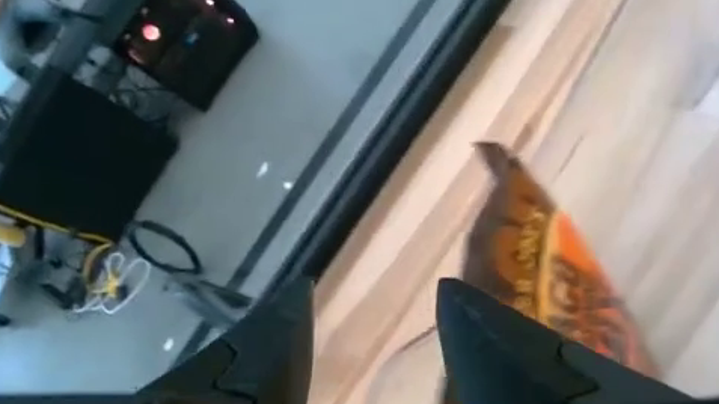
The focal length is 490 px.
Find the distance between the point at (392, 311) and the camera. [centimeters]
Looks like 27.8 centimeters.

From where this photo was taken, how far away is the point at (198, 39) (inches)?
It's 84.4 inches away.

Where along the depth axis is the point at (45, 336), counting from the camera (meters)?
2.222 meters or so.

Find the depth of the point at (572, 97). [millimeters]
The camera is 272 millimeters from the point at (572, 97).

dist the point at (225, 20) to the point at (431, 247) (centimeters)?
Roughly 216.1 centimeters.

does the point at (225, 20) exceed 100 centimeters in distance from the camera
Yes.

